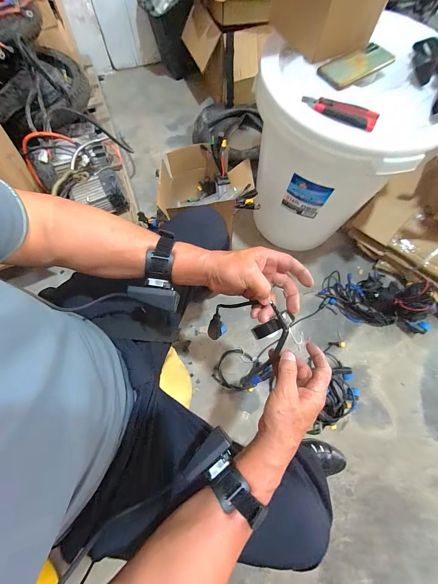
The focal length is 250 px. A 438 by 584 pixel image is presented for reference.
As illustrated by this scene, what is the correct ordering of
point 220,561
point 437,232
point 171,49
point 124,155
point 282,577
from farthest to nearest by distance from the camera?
point 171,49, point 124,155, point 437,232, point 282,577, point 220,561

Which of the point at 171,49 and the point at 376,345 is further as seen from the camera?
the point at 171,49

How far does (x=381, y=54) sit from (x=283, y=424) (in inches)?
28.33

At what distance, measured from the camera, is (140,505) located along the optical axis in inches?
12.17

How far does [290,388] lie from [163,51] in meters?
1.642

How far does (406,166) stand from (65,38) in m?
1.285

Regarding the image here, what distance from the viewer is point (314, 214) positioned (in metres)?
0.734

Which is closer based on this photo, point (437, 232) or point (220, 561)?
point (220, 561)

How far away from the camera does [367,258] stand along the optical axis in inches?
38.54

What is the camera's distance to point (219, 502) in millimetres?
274

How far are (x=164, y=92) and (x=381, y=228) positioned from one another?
49.78 inches

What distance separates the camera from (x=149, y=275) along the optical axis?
0.344 metres

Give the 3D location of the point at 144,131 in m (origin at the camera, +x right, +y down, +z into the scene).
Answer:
(-0.362, -0.783, 1.200)

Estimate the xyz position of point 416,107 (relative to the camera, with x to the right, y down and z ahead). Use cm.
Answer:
(40.3, -37.6, 50.1)

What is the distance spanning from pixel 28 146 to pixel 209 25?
2.829 feet

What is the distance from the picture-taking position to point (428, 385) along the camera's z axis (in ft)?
2.741

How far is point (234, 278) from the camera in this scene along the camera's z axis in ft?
1.049

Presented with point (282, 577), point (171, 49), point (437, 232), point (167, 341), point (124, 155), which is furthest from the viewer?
point (171, 49)

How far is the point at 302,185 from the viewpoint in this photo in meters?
0.649

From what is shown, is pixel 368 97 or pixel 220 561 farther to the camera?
pixel 368 97

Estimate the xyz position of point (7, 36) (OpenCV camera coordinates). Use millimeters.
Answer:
(-529, -641, 615)

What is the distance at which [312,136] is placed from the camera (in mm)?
508

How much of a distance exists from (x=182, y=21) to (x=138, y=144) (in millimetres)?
542
